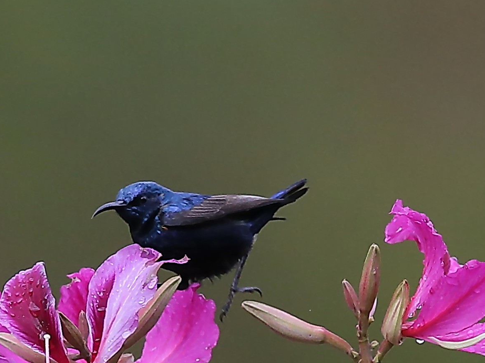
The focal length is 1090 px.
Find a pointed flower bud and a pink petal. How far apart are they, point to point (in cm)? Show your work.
Pointed flower bud: at (295, 327), depth: about 44.8 cm
Pink petal: at (119, 298), depth: about 43.5 cm
Difference in the image plane: about 7.3 cm
Depth difference = 44.8 - 43.5 = 1.3 cm
Distance = sqrt(difference in the image plane^2 + depth difference^2) = sqrt(7.3^2 + 1.3^2) = 7.4 cm
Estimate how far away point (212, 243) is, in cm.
63.0
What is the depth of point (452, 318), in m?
0.445
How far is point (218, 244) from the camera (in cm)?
63.4
